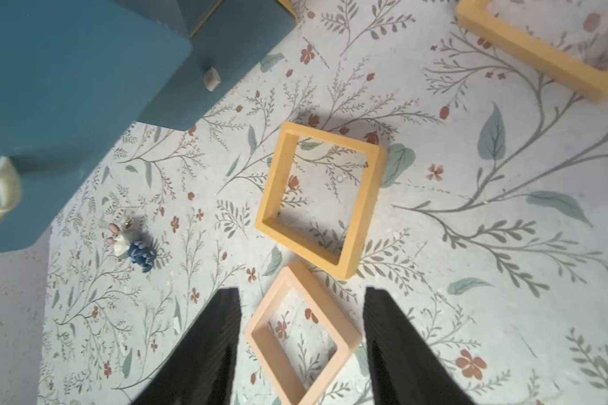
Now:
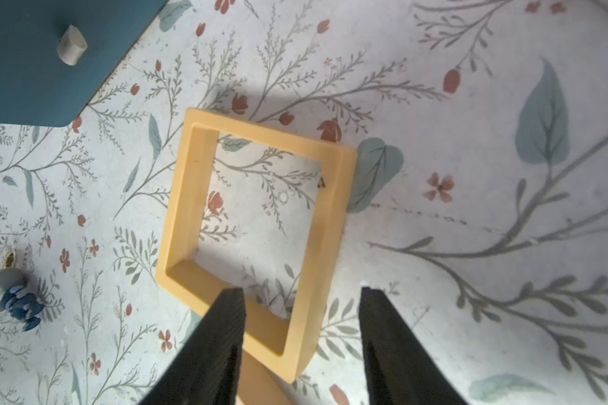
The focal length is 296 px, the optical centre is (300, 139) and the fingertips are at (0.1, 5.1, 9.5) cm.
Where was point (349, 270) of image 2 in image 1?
[379, 222]
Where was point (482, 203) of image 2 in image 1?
[458, 181]
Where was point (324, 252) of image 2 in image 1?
[365, 206]
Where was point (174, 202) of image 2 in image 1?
[270, 180]
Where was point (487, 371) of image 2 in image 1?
[458, 277]
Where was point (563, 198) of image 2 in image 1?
[501, 178]
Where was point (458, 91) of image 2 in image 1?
[448, 118]
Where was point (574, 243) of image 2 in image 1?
[506, 202]
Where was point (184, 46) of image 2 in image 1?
[277, 83]
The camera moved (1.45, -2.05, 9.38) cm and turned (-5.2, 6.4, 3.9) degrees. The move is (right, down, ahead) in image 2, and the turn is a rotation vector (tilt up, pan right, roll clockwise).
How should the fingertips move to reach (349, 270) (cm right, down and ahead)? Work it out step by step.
Same point in image 1: (379, 222)
Lens distortion: small
With the camera's turn undone = (379, 222) rotated by (5.2, -6.4, -3.9) degrees = (348, 188)
Parallax in y = 188 - 270 = -82 px
Pixels from centre = 188 - 139 = 49 px
Depth = (focal length * move down - pixels from centre * move ahead) / parallax = (296 * (-2.05) - 49 * 9.38) / (-82) = (-606.8 - 459.62) / (-82) = -1066.42 / (-82) = 13.0 cm
Right of the camera: about 2.1 cm
Down from the camera: about 5.4 cm
Offset = (right, down, depth) - fingertips = (2.1, 5.4, 13.0) - (0.1, 5.1, 9.5) = (2.0, 0.3, 3.5) cm
Would the fingertips close on that exact spot? no
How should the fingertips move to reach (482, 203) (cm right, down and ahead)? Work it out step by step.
Same point in image 1: (458, 181)
Lens distortion: small
With the camera's turn undone = (458, 181) rotated by (5.2, -6.4, -3.9) degrees = (418, 143)
Parallax in x = 418 - 482 = -64 px
Pixels from centre = 418 - 300 = 118 px
Depth = (focal length * move right - pixels from centre * move ahead) / parallax = (296 * 1.45 - 118 * 9.38) / (-64) = (429.2 - 1106.84) / (-64) = -677.64 / (-64) = 10.6 cm
Right of the camera: about 6.5 cm
Down from the camera: about 2.1 cm
Offset = (right, down, depth) - fingertips = (6.5, 2.1, 10.6) - (0.1, 5.1, 9.5) = (6.4, -3.0, 1.1) cm
Would the fingertips close on that exact spot? no
